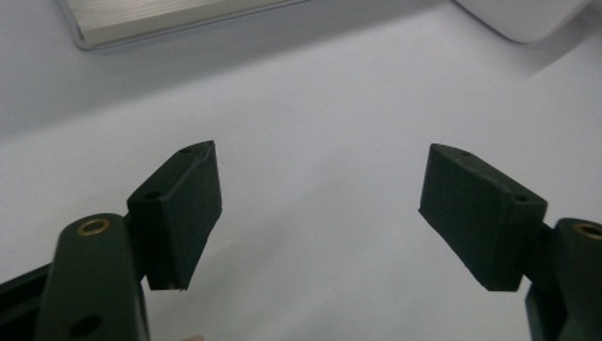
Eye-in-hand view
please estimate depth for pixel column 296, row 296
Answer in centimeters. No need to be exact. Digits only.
13
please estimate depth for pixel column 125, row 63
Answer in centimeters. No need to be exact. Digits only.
18
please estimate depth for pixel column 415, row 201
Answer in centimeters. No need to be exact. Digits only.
17
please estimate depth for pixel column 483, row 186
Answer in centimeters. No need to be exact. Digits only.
8
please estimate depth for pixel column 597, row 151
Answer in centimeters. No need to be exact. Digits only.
22
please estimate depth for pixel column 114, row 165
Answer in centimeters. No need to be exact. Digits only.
15
